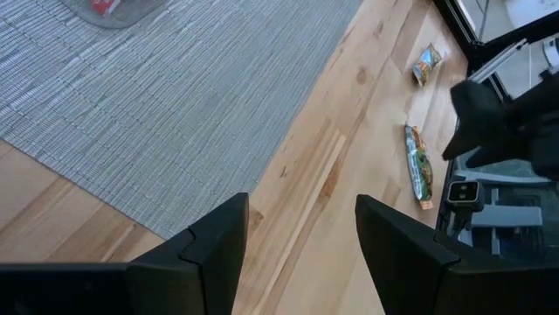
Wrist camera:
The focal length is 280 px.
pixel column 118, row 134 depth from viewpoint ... 20.9 centimeters
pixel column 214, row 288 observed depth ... 6.6 centimeters
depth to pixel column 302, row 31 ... 35.2 centimeters
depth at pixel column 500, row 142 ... 35.8 centimeters
